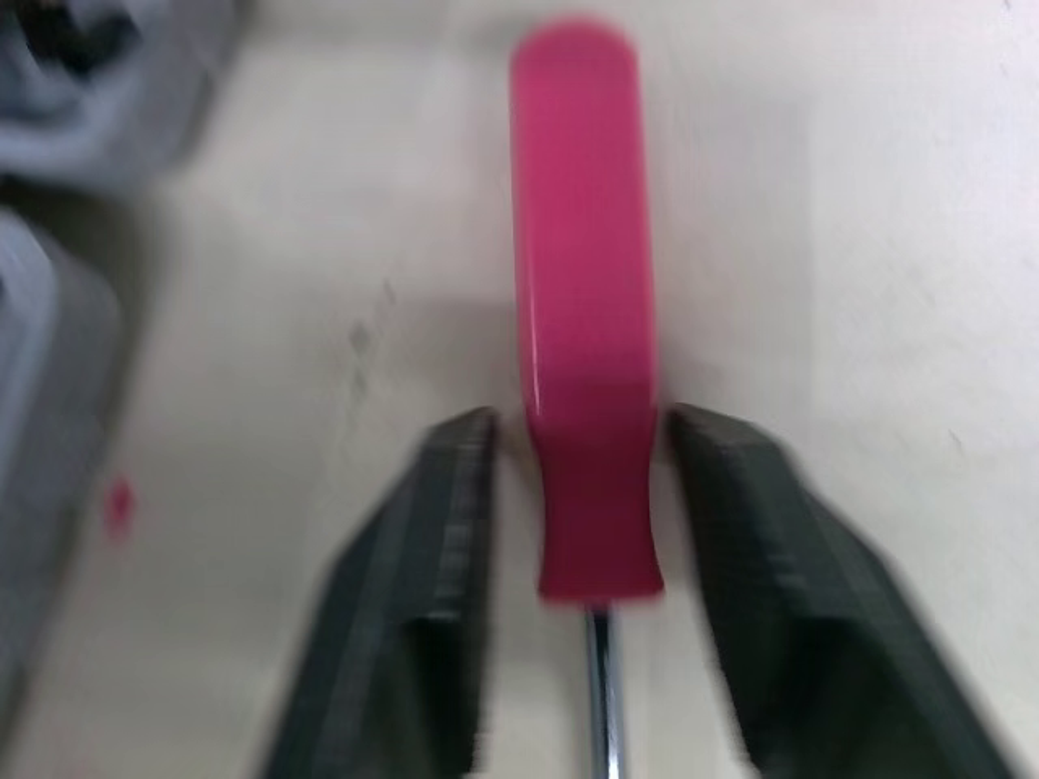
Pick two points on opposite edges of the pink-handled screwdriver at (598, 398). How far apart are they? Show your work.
Real size ≈ 1.9 cm
Endpoints: (524, 403), (654, 395)
Size in the image = sqrt((654 - 524)^2 + (403 - 395)^2) = 130 px
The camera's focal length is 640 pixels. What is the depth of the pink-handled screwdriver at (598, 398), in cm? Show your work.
Distance from the camera = focal length * real size / size in the image = 640 * 1.9 / 130 = 9.4 cm
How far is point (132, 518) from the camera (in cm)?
10.4
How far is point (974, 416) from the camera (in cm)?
10.2
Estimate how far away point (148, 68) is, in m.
0.102
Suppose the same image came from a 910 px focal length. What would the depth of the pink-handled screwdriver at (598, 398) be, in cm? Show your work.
Distance from the camera = focal length * real size / size in the image = 910 * 1.9 / 130 = 13.3 cm
